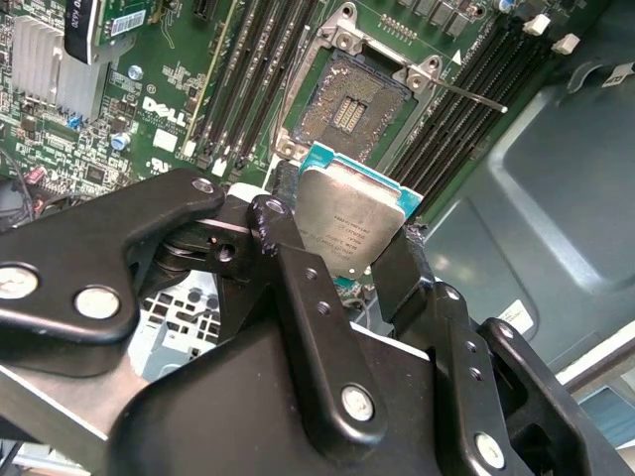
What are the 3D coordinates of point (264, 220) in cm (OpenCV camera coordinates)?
(-1.3, -0.4, 10.2)

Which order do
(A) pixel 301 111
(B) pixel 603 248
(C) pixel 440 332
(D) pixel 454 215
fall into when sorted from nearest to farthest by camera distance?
(C) pixel 440 332
(B) pixel 603 248
(A) pixel 301 111
(D) pixel 454 215

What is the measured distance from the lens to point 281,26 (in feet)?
0.68

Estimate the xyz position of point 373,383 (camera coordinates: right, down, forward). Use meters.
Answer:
(0.010, 0.025, 0.067)

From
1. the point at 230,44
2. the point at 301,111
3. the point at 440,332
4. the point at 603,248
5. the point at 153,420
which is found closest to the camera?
the point at 153,420

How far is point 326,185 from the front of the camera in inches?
5.31

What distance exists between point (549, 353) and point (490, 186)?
0.11 m

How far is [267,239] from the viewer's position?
95 mm

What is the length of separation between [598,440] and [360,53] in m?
0.20

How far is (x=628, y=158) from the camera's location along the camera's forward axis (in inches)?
6.55

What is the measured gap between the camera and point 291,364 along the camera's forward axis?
72 millimetres

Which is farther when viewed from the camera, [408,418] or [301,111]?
[301,111]

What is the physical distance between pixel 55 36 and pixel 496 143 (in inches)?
10.22

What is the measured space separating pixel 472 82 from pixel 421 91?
3.0 cm

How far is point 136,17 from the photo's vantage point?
175mm

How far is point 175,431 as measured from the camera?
0.05m

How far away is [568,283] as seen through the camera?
0.542ft

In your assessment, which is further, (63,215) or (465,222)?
(465,222)

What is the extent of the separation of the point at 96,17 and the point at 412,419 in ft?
0.56

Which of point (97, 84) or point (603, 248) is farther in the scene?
point (97, 84)

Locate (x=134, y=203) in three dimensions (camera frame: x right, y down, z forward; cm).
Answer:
(-3.9, -0.7, 8.5)

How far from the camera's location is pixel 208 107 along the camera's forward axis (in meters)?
0.23

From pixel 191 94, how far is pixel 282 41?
62mm
